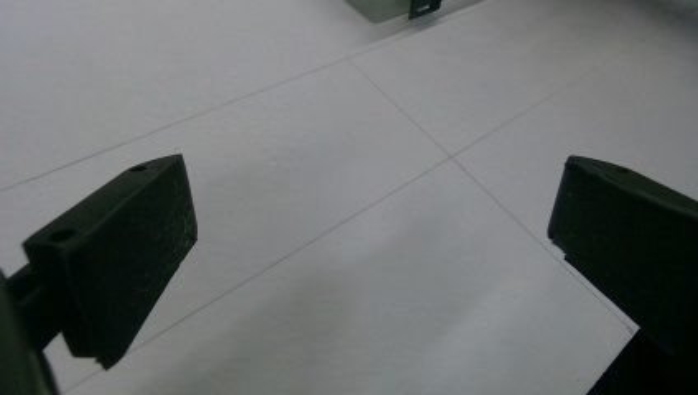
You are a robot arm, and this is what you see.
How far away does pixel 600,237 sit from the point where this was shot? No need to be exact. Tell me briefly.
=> From the viewpoint of this photo, pixel 600,237 is 8 cm away.
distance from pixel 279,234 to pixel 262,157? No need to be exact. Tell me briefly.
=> A straight line from pixel 279,234 to pixel 262,157 would be 4 cm long.
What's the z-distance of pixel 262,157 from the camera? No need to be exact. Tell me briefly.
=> In camera coordinates, pixel 262,157 has a depth of 18 cm.
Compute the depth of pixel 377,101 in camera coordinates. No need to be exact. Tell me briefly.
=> The camera is separated from pixel 377,101 by 21 cm.
